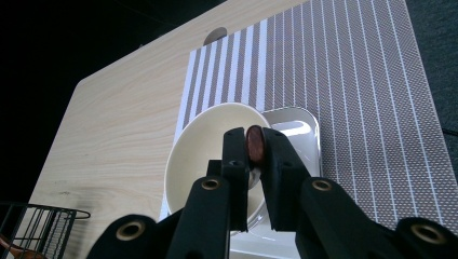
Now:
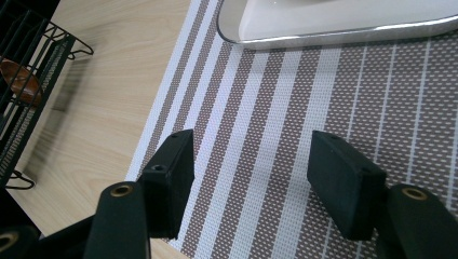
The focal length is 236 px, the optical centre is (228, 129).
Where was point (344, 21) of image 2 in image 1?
[257, 239]
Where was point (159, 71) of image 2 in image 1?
hidden
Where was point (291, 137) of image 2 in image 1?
out of view
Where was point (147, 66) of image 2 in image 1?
hidden
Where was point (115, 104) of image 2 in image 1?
out of view
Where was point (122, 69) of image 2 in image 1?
hidden
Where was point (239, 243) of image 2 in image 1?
out of view
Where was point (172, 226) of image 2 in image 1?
on the gripper
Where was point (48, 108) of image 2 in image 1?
out of view
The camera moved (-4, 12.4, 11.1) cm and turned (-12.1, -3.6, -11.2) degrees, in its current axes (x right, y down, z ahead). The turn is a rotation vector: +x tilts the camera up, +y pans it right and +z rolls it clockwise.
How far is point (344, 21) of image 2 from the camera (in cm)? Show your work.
Same point in image 1: (257, 239)
Lens distortion: small
With the camera's turn undone = (257, 239) rotated by (12.1, 3.6, 11.2) degrees = (254, 188)
Shift in y = 188 − 21 = 167 px
Pixels from centre = 188 − 129 = 59 px
Depth = (focal length × move down − pixels from centre × move ahead) / shift = (236 × 12.4 − 59 × 11.1) / 167 = (2926.4 − 654.9) / 167 = 2271.5 / 167 = 13.6 cm
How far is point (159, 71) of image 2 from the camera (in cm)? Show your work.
Same point in image 1: hidden, so can't triangulate
Depth by eye ≈ 22.5 cm
